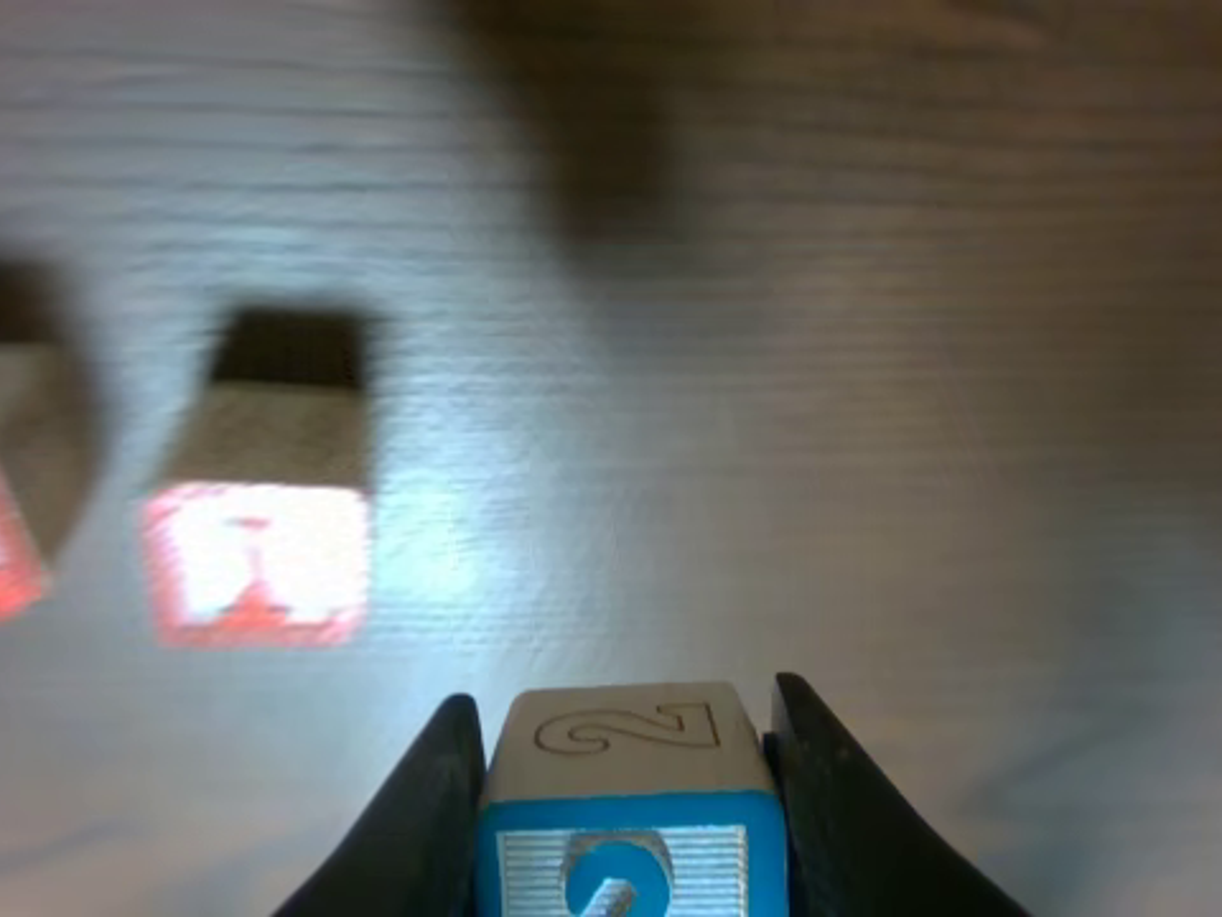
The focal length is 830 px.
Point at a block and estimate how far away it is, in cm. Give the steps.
Position in the image: (630, 806)
Opposite edges: (484, 799), (777, 799)
Size in the image = 777 - 484 = 293 px
Physical size ≈ 2.7 cm
Depth = focal length · physical size / size in the image = 830 · 2.7 / 293 = 7.6 cm
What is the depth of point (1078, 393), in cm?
17.3
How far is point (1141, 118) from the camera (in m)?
0.141
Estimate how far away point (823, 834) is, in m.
0.069
